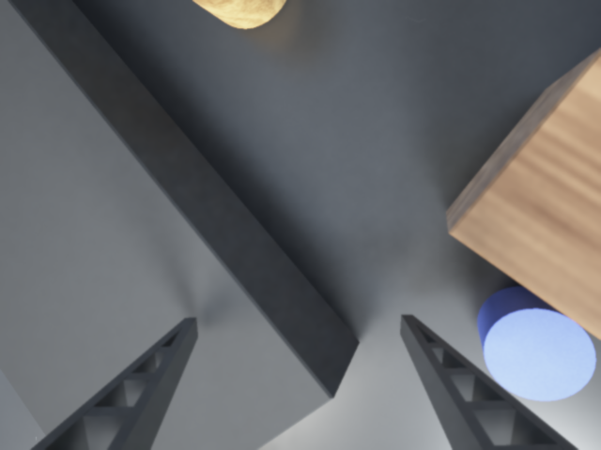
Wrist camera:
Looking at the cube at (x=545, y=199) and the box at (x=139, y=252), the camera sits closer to the cube.
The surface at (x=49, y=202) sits 15.8 centimeters from the camera.
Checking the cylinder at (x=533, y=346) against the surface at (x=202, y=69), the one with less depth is the cylinder at (x=533, y=346).
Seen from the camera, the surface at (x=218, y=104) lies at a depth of 17.4 centimeters.
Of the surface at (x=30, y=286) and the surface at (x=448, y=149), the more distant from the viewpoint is the surface at (x=30, y=286).
